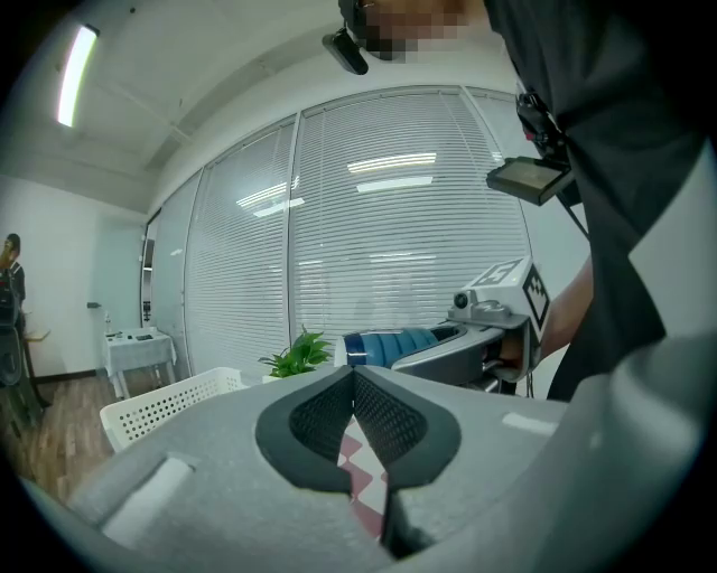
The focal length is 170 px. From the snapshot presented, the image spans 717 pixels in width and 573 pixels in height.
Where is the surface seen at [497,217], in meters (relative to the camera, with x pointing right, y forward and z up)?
(0.620, 0.583, 0.292)

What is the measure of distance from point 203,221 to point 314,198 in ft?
3.375

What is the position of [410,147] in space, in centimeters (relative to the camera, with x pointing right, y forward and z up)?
(27.3, 68.8, 68.8)

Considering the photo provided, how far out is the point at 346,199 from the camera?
2.439ft

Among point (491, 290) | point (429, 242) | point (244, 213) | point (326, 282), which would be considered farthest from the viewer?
point (244, 213)

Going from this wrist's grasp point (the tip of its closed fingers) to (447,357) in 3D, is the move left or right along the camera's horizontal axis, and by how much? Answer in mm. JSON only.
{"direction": "right", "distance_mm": 59}

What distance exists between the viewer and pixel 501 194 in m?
0.583

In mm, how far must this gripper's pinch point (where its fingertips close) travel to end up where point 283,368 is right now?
574

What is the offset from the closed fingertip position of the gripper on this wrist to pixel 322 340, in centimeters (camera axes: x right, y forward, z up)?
(-16.0, 62.2, -20.1)

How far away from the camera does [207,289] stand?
95.1 centimetres

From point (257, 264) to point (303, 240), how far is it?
307mm

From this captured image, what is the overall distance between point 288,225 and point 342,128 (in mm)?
678

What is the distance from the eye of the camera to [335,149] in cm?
78.1

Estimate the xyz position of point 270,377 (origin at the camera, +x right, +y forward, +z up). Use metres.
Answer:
(-0.225, 0.387, -0.247)

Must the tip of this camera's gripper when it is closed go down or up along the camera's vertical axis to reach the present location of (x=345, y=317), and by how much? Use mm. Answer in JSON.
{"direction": "down", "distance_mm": 87}

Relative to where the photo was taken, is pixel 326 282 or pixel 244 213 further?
pixel 244 213

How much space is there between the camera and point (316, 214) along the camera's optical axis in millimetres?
774

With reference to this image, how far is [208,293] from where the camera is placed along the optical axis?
94.4 cm

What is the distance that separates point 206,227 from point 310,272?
1.025m

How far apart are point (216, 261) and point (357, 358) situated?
1.246 meters

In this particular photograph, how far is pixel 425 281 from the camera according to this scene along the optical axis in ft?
2.117

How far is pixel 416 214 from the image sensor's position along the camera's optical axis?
0.667 meters

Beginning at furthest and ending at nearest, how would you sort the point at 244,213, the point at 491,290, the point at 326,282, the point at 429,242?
the point at 244,213, the point at 326,282, the point at 429,242, the point at 491,290

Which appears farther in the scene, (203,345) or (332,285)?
(203,345)

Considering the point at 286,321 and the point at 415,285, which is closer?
the point at 415,285

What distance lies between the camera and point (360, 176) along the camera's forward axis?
2.417 ft

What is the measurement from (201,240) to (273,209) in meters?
0.757
